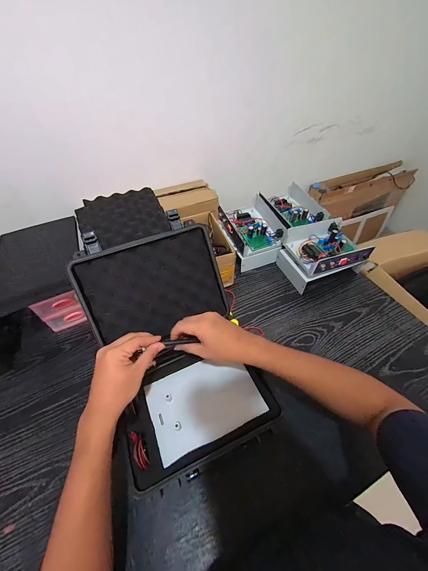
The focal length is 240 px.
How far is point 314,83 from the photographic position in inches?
48.93

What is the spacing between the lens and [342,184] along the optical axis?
161.1 cm

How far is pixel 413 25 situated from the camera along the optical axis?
904mm

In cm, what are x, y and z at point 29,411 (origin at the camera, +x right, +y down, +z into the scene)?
(-42.5, 28.9, 54.8)

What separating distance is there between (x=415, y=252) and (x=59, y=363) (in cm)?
144.6

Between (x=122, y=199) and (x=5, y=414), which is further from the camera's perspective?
(x=122, y=199)

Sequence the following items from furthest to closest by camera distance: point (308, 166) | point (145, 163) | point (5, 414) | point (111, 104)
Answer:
1. point (308, 166)
2. point (145, 163)
3. point (111, 104)
4. point (5, 414)

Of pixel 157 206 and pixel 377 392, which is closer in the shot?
pixel 377 392

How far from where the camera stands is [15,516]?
0.41 meters

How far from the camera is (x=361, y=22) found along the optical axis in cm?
101.8

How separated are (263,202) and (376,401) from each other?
0.63 metres

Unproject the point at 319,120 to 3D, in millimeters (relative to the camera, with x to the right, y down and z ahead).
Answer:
(582, -910, 1313)

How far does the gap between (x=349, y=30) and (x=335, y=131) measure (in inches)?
15.12

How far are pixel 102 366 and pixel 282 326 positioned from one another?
17.67 inches

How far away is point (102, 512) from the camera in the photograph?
317mm

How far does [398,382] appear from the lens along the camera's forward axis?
0.56 meters

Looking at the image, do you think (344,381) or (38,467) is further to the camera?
(38,467)

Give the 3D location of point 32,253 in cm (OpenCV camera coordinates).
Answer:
(-46.1, -8.2, 60.3)

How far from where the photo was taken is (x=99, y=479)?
1.066 ft

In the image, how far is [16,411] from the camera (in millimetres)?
546

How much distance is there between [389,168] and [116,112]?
1.70m

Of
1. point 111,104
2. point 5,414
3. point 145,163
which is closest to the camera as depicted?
point 5,414

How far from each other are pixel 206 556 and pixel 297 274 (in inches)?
24.28
